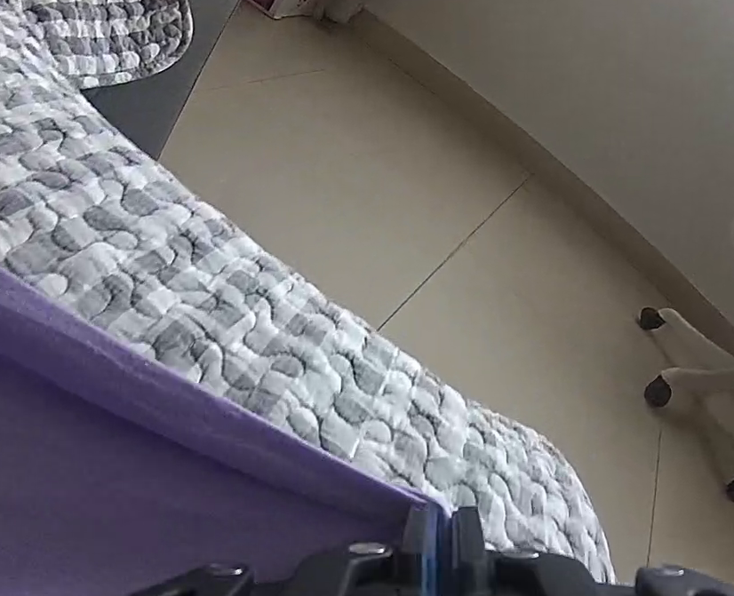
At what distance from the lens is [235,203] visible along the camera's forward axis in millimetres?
1082

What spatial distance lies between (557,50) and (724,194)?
662 millimetres

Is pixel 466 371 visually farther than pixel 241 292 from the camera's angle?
Yes

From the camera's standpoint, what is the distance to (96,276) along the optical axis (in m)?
0.251

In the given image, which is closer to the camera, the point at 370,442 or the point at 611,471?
the point at 370,442

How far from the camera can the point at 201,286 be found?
0.284 metres

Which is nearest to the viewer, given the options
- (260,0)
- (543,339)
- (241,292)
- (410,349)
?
(241,292)

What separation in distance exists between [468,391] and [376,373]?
2.533 feet

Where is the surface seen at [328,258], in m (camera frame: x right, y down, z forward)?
(-0.065, -0.066, 1.108)

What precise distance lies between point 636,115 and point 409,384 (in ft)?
5.789

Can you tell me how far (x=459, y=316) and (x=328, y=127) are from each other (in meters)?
0.559

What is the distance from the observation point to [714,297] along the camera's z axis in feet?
6.139

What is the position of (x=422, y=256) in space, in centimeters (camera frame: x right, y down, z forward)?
(10.6, -8.1, 127.3)

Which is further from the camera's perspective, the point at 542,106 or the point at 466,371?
the point at 542,106

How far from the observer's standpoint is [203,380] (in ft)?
0.795

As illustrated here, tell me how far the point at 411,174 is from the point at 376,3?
2.622ft

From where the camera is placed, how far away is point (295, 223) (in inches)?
44.36

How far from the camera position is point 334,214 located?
1214mm

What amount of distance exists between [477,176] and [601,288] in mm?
440

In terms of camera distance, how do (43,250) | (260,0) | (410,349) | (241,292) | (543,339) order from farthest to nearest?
(260,0) > (543,339) > (410,349) > (241,292) > (43,250)

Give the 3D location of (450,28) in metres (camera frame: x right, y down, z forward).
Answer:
(0.236, -0.833, 1.914)

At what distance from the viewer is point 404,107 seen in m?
1.792

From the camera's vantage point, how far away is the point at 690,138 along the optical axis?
1.749m
